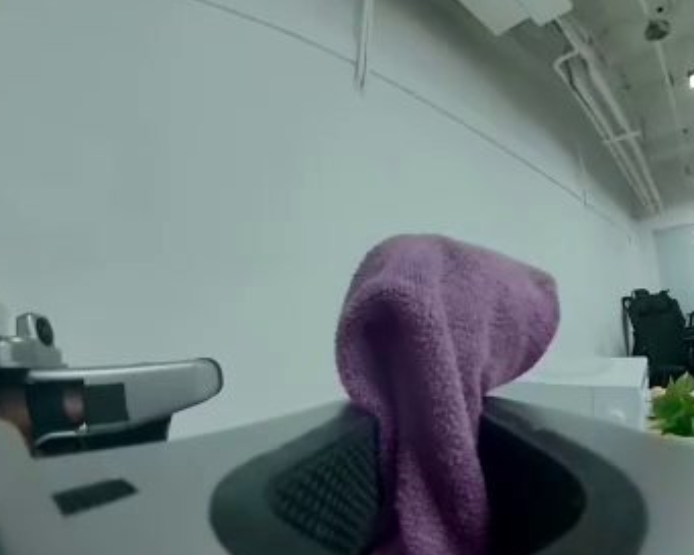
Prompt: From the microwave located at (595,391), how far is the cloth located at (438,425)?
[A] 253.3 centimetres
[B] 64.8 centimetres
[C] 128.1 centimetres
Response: [B] 64.8 centimetres

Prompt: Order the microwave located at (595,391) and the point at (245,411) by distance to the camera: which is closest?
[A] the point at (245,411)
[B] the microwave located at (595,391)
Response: [B] the microwave located at (595,391)

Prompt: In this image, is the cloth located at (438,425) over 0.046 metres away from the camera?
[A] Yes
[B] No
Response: [A] Yes

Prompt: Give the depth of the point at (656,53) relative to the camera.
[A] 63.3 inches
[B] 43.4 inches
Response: [A] 63.3 inches

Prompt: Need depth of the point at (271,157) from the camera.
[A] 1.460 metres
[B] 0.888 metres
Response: [B] 0.888 metres

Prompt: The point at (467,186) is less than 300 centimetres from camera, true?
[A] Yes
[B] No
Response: [A] Yes

